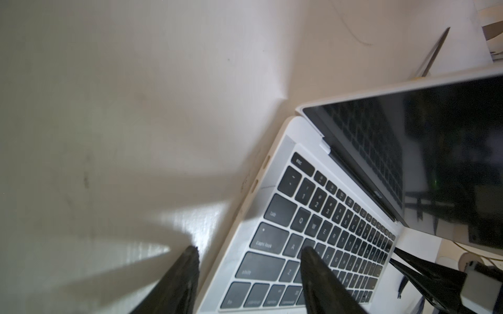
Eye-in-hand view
remaining stroke from fingertips to the laptop - 65 mm
required vertical gripper shift to the laptop, wrist frame - up: 9 mm
the laptop left-right offset from the jaws - right: 75 mm
